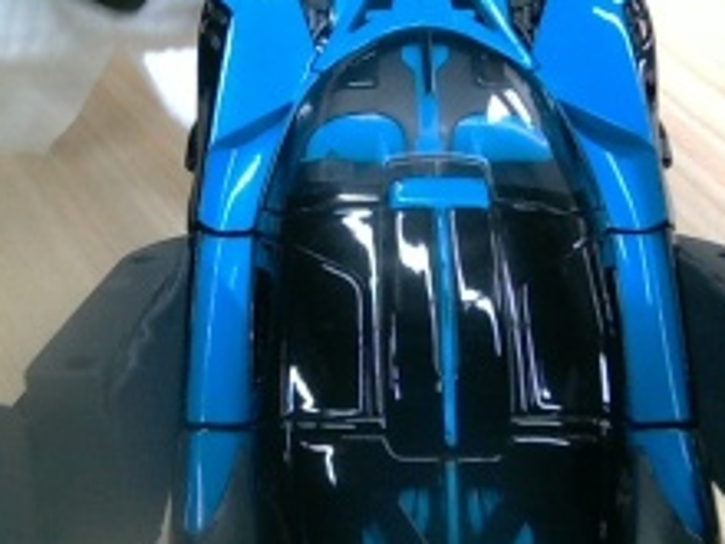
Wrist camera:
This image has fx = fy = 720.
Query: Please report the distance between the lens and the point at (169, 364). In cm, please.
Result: I'd estimate 7.6 cm.
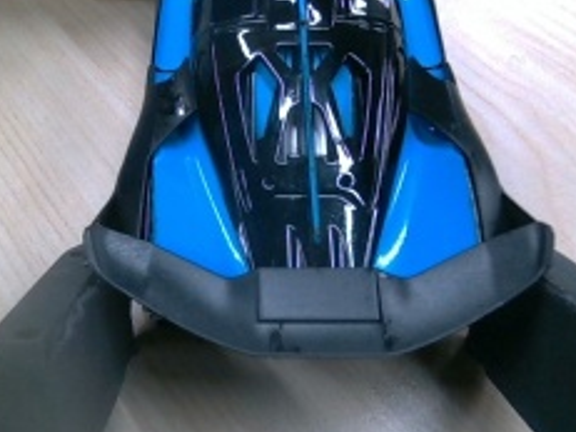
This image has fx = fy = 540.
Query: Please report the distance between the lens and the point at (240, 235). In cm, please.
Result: I'd estimate 8.7 cm.
